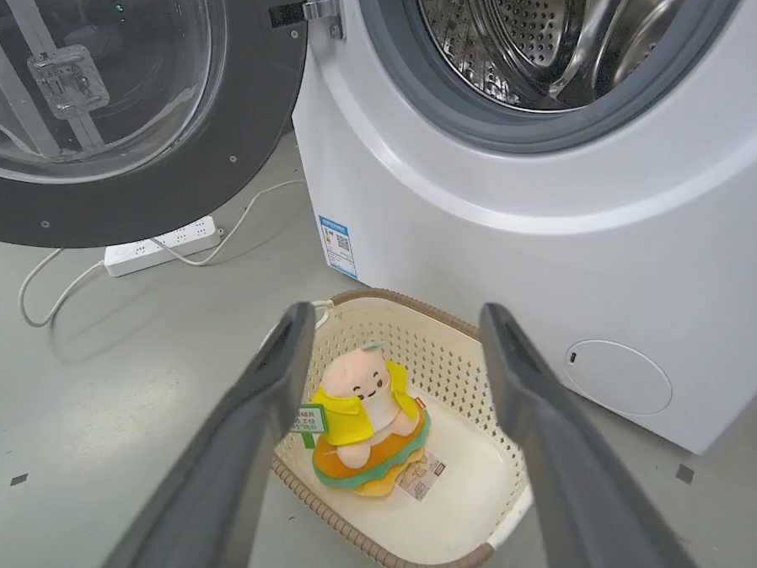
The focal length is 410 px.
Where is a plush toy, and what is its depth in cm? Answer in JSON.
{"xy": [371, 443], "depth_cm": 44.6}
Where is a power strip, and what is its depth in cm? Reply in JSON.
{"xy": [127, 258], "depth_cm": 86.8}
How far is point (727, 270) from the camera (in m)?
0.326
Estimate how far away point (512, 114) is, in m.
0.410
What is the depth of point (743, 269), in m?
0.319
